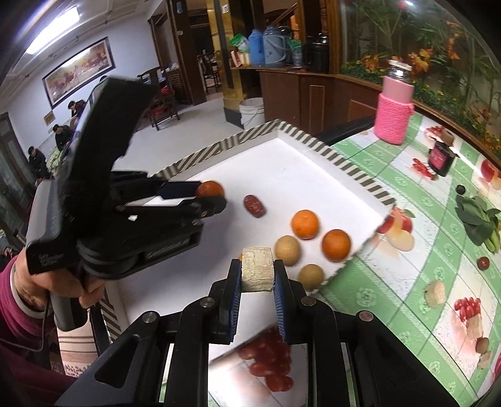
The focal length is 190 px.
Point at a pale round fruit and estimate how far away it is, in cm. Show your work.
Position in the image: (287, 249)
Opposite edges: (276, 241), (299, 257)
Size in pixels = √((299 - 276)² + (257 - 241)²) = 28 px
Real size ≈ 2.6 cm
Distance from the camera = focal length · real size / size in pixels = 190 · 2.6 / 28 = 17.6 cm
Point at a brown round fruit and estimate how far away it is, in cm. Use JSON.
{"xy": [336, 243], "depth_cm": 16.6}
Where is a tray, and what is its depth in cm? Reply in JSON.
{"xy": [274, 161], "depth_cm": 27.8}
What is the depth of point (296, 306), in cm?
7.8
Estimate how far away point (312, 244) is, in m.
0.195
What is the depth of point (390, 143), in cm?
32.5
